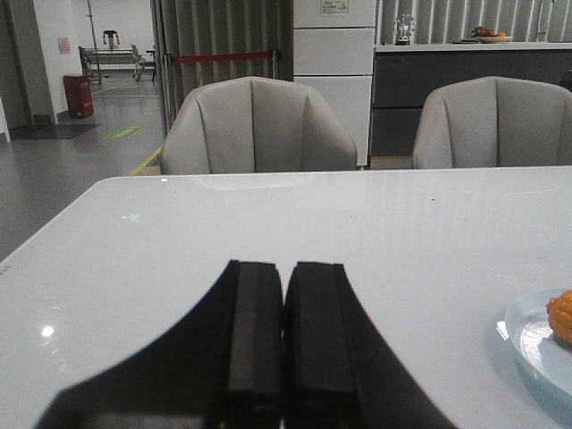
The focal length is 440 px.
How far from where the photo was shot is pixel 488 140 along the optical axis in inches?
42.56

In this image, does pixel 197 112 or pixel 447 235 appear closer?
pixel 447 235

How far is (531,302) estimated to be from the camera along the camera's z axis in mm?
440

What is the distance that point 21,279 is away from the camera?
52.5cm

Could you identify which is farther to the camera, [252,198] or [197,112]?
[197,112]

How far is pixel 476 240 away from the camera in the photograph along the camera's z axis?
1.959 ft

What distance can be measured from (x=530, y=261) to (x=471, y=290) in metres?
0.115

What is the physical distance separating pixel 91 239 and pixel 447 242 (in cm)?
49.4

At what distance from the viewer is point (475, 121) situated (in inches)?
42.28

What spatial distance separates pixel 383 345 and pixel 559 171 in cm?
97.4

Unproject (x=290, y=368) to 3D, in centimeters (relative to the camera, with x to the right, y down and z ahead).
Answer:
(0.1, 3.0, 7.7)

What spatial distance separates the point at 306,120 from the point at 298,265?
104.1cm

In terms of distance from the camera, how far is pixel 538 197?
29.45 inches

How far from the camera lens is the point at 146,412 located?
0.061m

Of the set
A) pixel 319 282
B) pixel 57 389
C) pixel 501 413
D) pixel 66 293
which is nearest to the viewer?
pixel 319 282

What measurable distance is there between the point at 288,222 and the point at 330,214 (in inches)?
2.87

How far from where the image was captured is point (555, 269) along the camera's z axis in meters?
0.521

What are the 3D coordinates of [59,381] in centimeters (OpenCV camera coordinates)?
(-18.7, 15.3, 36.3)

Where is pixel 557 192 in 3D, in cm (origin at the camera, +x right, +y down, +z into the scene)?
(47.4, -0.4, 77.5)

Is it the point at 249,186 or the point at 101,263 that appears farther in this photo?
the point at 249,186

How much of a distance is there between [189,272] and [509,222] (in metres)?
0.468

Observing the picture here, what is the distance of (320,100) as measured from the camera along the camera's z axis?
3.771ft

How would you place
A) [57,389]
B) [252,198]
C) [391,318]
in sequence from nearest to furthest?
[57,389], [391,318], [252,198]
